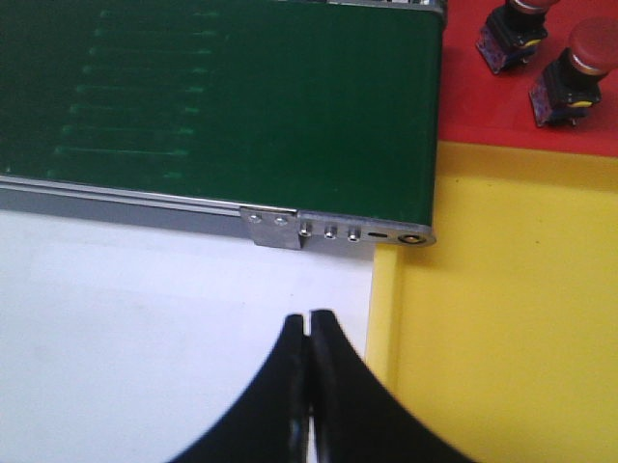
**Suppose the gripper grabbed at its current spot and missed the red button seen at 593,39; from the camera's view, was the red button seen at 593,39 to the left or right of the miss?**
right

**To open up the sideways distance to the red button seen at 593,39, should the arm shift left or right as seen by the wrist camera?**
left

